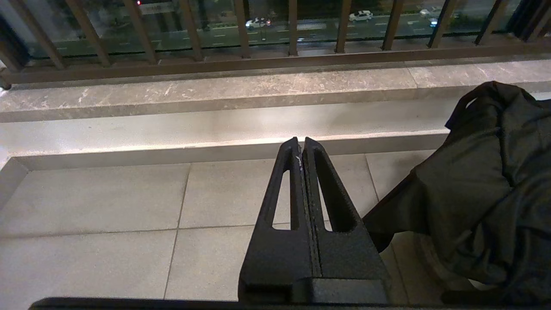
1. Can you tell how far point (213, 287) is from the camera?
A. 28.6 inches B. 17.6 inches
A
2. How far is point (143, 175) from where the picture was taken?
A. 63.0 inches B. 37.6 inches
B
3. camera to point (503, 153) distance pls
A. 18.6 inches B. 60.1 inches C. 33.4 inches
A
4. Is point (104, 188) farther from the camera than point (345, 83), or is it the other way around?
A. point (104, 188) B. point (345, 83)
A
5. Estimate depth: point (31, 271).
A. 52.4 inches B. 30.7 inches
B
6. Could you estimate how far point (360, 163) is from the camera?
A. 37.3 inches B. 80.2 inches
A
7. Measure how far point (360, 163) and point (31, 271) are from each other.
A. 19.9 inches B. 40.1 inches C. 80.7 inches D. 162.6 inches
B
